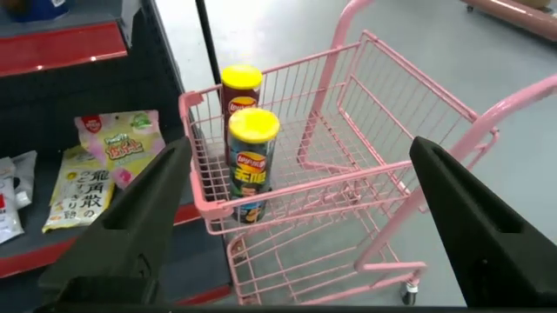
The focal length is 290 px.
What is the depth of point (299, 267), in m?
1.038
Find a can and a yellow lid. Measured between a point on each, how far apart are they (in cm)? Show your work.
Can: pixel (242, 76), depth ~ 47.6 cm
Yellow lid: pixel (254, 124), depth ~ 37.2 cm
Difference across the image ~ 9.6 cm
Depth difference = 47.6 - 37.2 = 10.4 cm
Straight-line distance = sqrt(difference across the image**2 + depth difference**2) = sqrt(9.6**2 + 10.4**2) = 14.2 cm
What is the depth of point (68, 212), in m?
0.636
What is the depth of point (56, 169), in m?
0.750
